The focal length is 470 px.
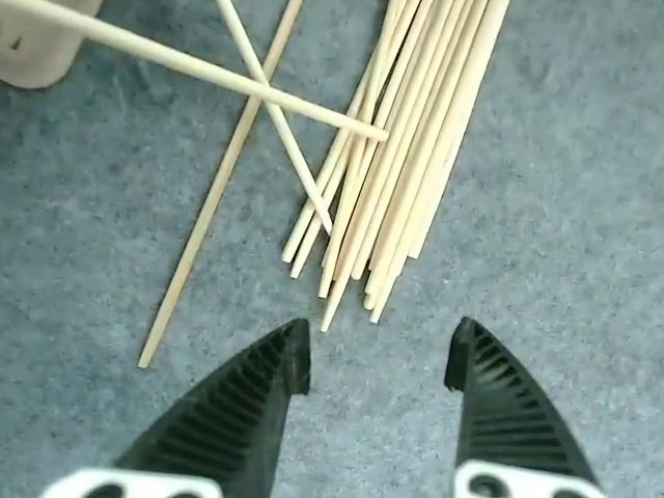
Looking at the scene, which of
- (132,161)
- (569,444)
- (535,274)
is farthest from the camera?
(535,274)

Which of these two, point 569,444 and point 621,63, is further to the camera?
point 621,63

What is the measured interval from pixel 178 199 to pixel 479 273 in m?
0.16

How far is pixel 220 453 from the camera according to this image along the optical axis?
0.08m

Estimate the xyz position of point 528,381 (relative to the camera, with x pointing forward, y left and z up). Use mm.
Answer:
(101, -40, -28)

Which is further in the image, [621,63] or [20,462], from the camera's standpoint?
[621,63]

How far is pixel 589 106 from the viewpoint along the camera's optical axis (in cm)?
25.8

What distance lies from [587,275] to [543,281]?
0.03 meters

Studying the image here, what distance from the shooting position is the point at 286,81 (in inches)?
8.93

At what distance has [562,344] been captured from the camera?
265 millimetres

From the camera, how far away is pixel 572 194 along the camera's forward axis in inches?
10.21

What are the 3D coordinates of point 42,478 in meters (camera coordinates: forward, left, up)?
(0.221, 0.143, -0.109)

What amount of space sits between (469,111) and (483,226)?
0.06m

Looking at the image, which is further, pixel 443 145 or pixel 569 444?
pixel 443 145

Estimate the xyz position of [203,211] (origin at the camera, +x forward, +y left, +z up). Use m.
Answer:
(0.221, 0.066, 0.018)

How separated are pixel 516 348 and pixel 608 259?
0.241 ft

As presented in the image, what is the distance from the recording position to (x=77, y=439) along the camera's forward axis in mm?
222

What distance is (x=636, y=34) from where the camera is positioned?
26.1 cm

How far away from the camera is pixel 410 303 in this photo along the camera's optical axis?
0.809 feet

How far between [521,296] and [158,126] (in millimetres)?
205

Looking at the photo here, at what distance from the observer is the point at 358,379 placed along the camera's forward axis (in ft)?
0.80

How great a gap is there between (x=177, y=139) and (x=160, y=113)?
0.045ft

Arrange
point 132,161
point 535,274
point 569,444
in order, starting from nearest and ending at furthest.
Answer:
point 569,444 < point 132,161 < point 535,274
